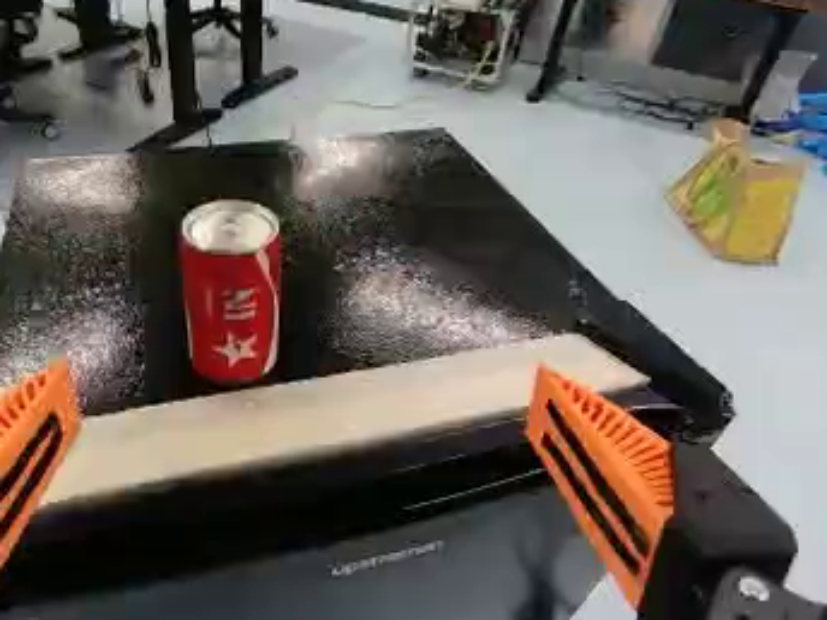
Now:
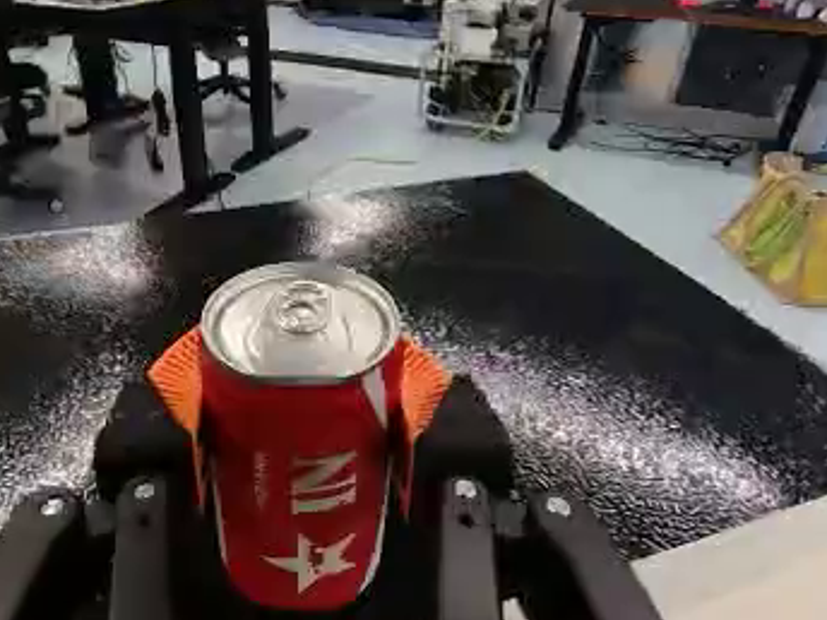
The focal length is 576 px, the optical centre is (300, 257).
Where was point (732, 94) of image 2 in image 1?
[707, 59]
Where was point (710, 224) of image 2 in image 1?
[662, 183]
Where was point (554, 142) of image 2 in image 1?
[532, 96]
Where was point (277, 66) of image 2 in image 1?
[270, 1]
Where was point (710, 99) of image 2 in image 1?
[684, 63]
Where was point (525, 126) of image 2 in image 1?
[506, 77]
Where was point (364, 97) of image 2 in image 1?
[354, 38]
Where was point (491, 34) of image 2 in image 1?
out of view
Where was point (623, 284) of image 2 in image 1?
[479, 215]
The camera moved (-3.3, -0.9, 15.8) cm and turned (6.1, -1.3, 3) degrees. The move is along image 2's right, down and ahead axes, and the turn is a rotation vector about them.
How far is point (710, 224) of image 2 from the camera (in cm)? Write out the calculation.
Same point in image 1: (662, 183)
Lens distortion: small
Without the rotation = (662, 183) rotated by (-6.1, 1.3, -3) degrees = (674, 225)
Disparity in x = 674 − 710 = -36 px
Pixels from centre = 674 − 300 = 374 px
Depth = (focal length × move right − pixels from centre × move ahead) / disparity = (576 × (-3.3) − 374 × 15.8) / (-36) = (-1900.8 − 5909.2) / (-36) = -7810 / (-36) = 216.9 cm
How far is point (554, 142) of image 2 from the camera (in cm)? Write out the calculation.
Same point in image 1: (532, 96)
Lens distortion: small
Without the rotation = (532, 96) rotated by (-6.1, 1.3, -3) degrees = (534, 147)
Disparity in x = 534 − 554 = -20 px
Pixels from centre = 534 − 300 = 234 px
Depth = (focal length × move right − pixels from centre × move ahead) / disparity = (576 × (-3.3) − 234 × 15.8) / (-20) = (-1900.8 − 3697.2) / (-20) = -5598 / (-20) = 279.9 cm
